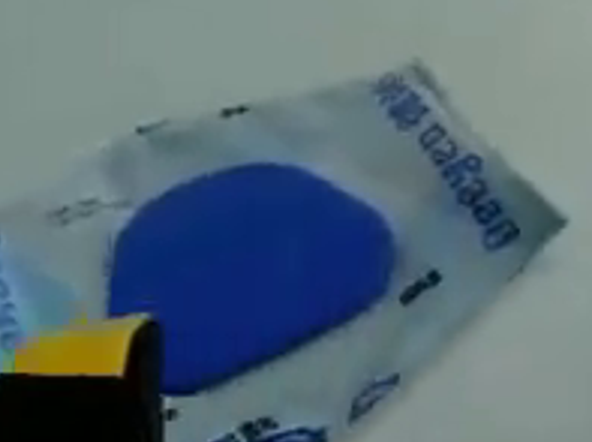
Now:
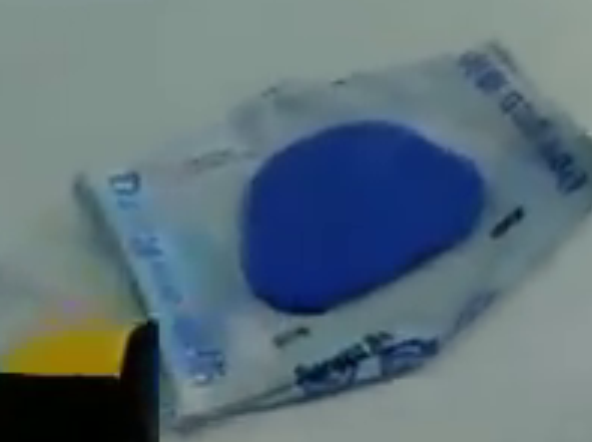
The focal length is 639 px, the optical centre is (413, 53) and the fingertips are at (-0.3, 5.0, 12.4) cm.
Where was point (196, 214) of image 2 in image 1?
[59, 276]
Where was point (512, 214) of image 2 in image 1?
[425, 277]
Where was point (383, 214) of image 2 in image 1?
[272, 277]
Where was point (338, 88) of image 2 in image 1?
[227, 122]
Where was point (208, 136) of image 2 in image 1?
[75, 182]
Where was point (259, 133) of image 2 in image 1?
[132, 179]
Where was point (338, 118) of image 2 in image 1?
[222, 160]
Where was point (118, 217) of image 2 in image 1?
out of view
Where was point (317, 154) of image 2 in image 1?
[198, 204]
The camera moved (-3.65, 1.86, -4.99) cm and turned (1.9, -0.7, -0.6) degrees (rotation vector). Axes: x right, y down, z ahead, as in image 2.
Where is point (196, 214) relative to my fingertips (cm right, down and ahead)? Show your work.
Same point in image 1: (59, 276)
Lens distortion: too large to triangulate
Depth by eye ≈ 24.1 cm
Right of the camera ≈ -8.7 cm
Down from the camera ≈ 6.5 cm
Offset = (right, down, depth) − fingertips = (-8.7, 6.5, 24.1) − (-0.3, 5.0, 12.4) = (-8.4, 1.5, 11.7) cm
Would closing now pinch that exact spot? no
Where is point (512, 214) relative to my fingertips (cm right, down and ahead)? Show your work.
Same point in image 1: (425, 277)
Lens distortion: small
Without the rotation = (425, 277) rotated by (-1.9, 0.7, 0.6) degrees = (431, 301)
Parallax in y = 301 − 214 = 87 px
Pixels from centre = 301 − 53 = 248 px
Depth = (focal length × move down − pixels from centre × move ahead) / parallax = (639 × 1.86 − 248 × (-4.99)) / 87 = (1188.54 − (-1237.52)) / 87 = 2426.06 / 87 = 27.9 cm
Right of the camera ≈ 4.4 cm
Down from the camera ≈ 7.3 cm
Offset = (right, down, depth) − fingertips = (4.4, 7.3, 27.9) − (-0.3, 5.0, 12.4) = (4.7, 2.3, 15.5) cm
Would closing now pinch that exact spot? no
